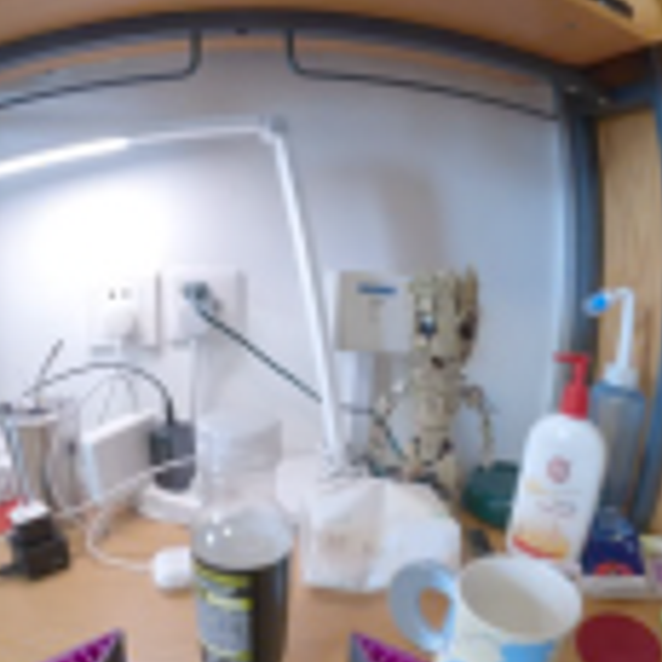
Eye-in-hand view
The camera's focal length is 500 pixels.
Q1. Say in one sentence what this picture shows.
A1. It shows a cluttered wooden desk against a pale wall, with a lamp, bottles, a mug and a wooden-looking figure on it.

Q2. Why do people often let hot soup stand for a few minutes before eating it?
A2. They let it cool so that it doesn't burn their mouth.

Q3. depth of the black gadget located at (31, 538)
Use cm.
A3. approx. 39.4 cm

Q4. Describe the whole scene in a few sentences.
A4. A wooden desk sits under a shelf with a dark frame, and a white lamp with a long jointed arm lights the pale wall behind. A clear bottle of dark liquid, a mug and a white pump bottle stand towards the front, with a tan figure further back. Cables, plugs and wall sockets are gathered on the left.

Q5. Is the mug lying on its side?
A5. No, the mug is standing upright.

